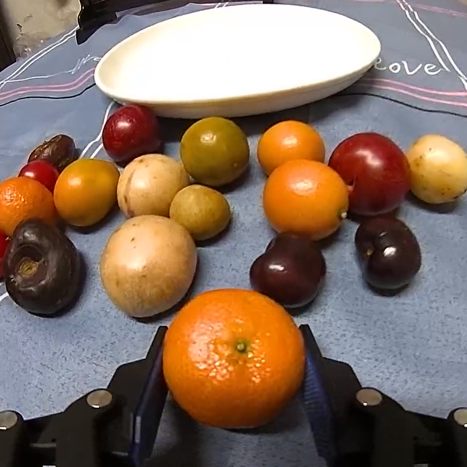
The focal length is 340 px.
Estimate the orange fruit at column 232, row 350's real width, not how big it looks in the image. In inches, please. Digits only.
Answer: 1.7
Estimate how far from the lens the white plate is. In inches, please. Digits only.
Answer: 11.1
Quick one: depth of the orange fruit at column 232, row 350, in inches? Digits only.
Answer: 3.6
